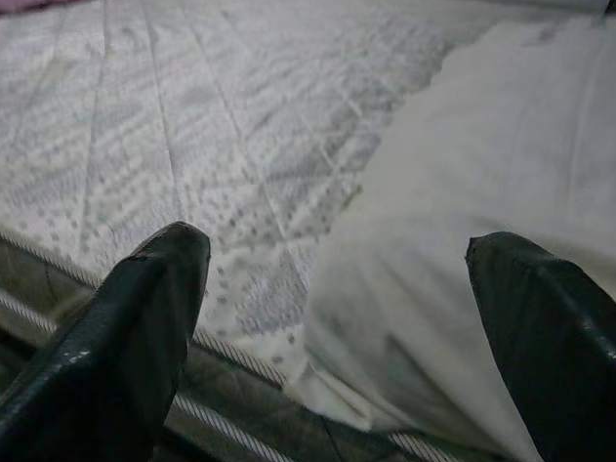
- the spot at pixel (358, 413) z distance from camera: 10.6 inches
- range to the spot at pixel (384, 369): 9.9 inches
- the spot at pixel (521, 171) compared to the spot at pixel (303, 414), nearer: the spot at pixel (521, 171)
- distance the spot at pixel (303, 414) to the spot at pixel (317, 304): 3.2 inches
